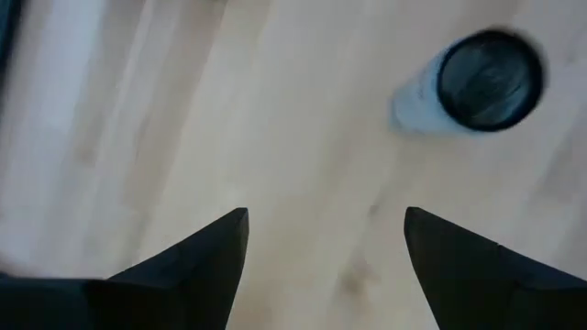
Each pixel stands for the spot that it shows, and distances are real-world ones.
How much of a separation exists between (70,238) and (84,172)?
9.0 cm

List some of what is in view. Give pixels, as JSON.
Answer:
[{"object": "slim can", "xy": [472, 87]}]

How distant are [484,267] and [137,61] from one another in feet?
1.251

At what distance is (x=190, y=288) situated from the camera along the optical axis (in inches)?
2.45

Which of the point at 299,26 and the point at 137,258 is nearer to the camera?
the point at 299,26

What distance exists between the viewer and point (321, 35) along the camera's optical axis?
1.027 feet

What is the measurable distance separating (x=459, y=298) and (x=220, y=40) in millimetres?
329

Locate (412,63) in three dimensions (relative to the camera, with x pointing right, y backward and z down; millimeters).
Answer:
(120, -306, -108)

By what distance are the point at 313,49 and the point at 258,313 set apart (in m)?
0.311

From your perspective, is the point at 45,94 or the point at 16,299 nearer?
the point at 16,299

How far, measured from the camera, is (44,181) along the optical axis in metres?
0.367

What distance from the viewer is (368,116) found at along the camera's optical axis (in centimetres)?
31.7

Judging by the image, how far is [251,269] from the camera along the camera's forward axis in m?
0.351

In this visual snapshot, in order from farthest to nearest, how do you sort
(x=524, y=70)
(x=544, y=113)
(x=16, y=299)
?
1. (x=544, y=113)
2. (x=524, y=70)
3. (x=16, y=299)

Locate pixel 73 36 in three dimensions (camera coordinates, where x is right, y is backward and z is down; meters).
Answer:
(-0.260, -0.342, -0.154)

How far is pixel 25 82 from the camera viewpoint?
1.165ft

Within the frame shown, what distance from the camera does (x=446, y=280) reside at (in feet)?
0.260

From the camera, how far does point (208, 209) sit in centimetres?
34.8
